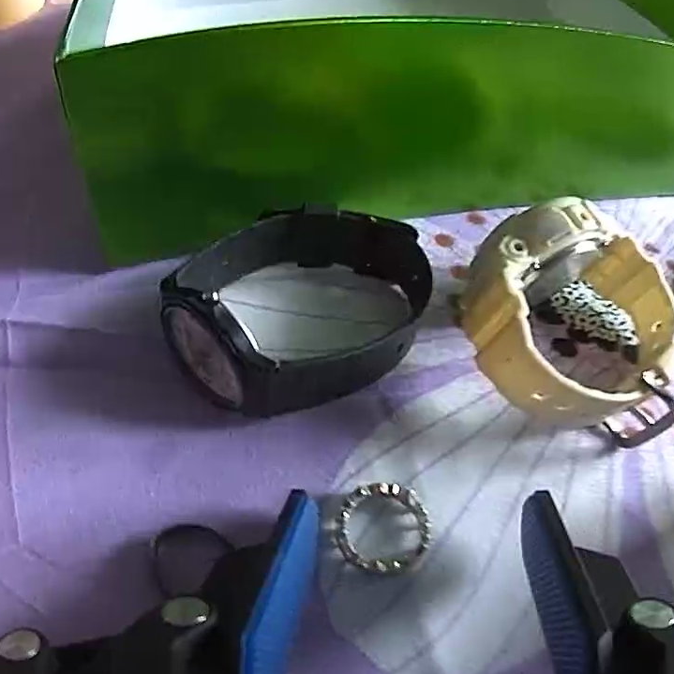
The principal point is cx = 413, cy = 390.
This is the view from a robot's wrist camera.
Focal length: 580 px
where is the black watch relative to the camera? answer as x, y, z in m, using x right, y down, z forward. (-0.034, -0.011, 0.158)
